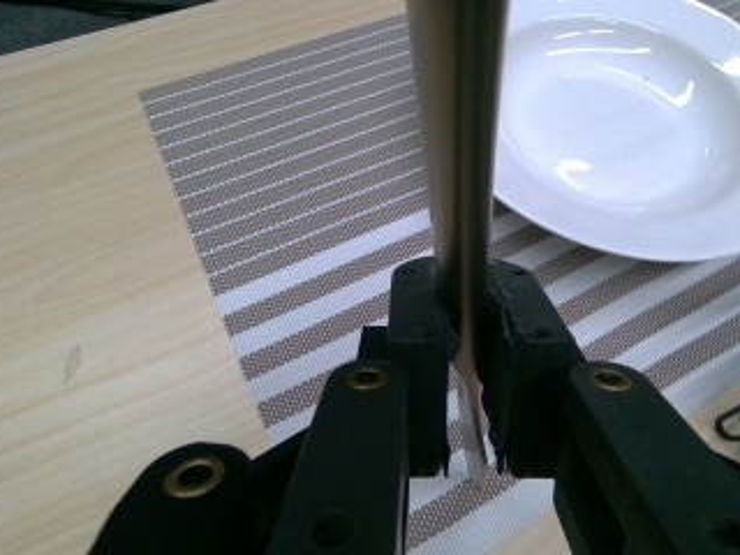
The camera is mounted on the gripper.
1. What depth would a depth sensor at the camera report for point (x=597, y=114)? Tell me briefly.
About 285 millimetres.
2. I'm checking: point (x=1, y=375) further than 100 millimetres from the camera? Reply YES or NO.
YES
3. Point (x=75, y=169) is how far from the camera? Tell me briefly.
Around 282 millimetres.
4. From the camera, how far is point (x=181, y=315)? Tell me briefly.
239 millimetres.
